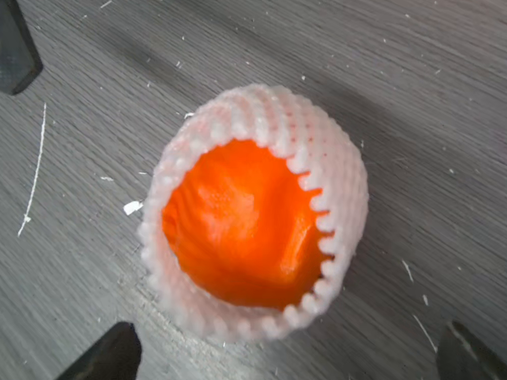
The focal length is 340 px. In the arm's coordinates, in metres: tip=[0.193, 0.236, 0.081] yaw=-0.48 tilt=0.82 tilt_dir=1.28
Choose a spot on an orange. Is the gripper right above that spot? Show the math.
Orange: at (240, 221)
Where the gripper would land: (324, 310)
Error right in the image ~ -0.018 m
Error up in the image ~ 0.030 m
Image right, in the arm's axes = (cos(yaw), sin(yaw)) = (cos(-0.48), sin(-0.48)) = (0.887, -0.462)
Image up, in the arm's axes = (-sin(yaw), cos(yaw)) = (0.462, 0.887)
Move = error right * image right + error up * image up = -0.018 * (0.887, -0.462) + 0.030 * (0.462, 0.887) = (-0.002, 0.035) m
Goal = tip + move = (0.193, 0.236) + (-0.002, 0.035) = (0.191, 0.271) m
Length of the move = sqrt((-0.002)**2 + 0.035**2) = 0.035 m
Lined up (within 0.02 m)? 0.035 >= 0.02, so no
